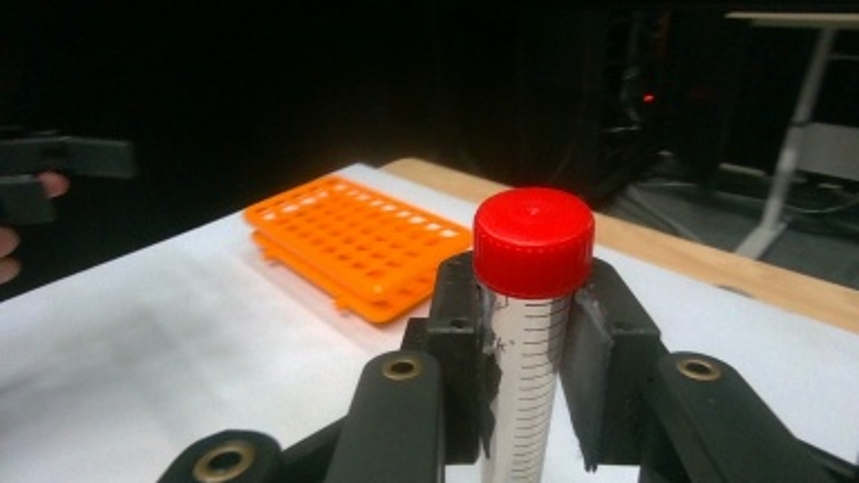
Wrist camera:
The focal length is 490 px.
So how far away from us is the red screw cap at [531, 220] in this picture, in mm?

74 mm

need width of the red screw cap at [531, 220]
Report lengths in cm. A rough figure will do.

2 cm

